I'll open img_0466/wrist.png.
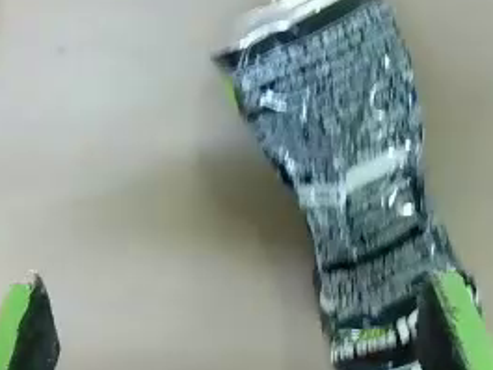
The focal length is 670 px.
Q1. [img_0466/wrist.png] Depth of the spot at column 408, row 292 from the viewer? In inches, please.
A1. 8.4 in

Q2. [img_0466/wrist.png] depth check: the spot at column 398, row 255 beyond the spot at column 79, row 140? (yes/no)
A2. No

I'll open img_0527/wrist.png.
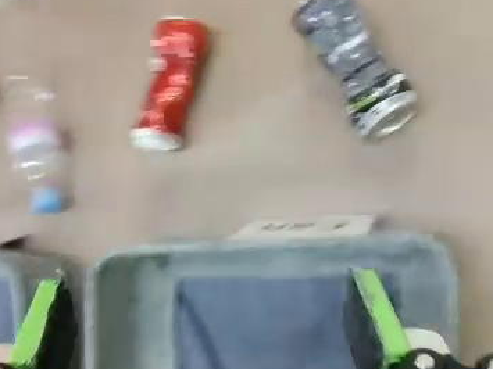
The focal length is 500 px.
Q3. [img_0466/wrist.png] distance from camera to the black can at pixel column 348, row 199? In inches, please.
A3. 8.2 in

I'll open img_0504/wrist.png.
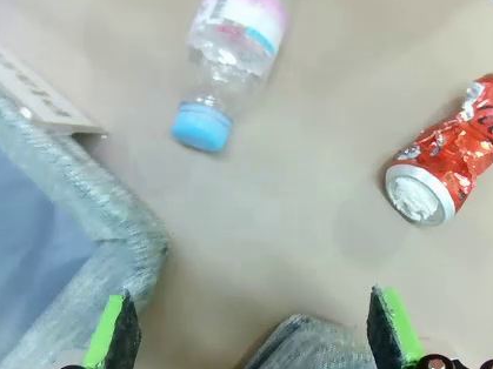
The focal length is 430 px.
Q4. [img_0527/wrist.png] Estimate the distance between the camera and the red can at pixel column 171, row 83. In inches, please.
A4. 18.2 in

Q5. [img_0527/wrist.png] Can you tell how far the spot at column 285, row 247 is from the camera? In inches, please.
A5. 14.1 in

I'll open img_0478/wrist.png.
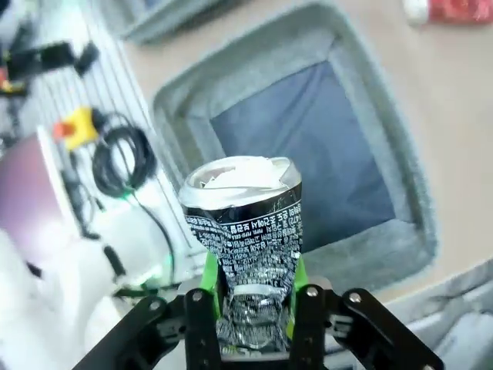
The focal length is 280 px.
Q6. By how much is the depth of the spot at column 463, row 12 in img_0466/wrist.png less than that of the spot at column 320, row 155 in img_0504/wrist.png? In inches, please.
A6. 2.0 in

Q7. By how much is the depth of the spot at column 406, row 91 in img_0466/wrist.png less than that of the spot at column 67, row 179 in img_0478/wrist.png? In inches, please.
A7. 15.4 in

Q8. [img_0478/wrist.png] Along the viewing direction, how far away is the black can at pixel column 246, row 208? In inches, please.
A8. 4.3 in

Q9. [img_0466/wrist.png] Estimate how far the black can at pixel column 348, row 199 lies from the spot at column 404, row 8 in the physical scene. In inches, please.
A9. 3.1 in

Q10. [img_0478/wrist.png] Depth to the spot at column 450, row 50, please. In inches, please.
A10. 9.8 in

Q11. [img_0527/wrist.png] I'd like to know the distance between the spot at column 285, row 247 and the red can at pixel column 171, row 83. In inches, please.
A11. 7.8 in

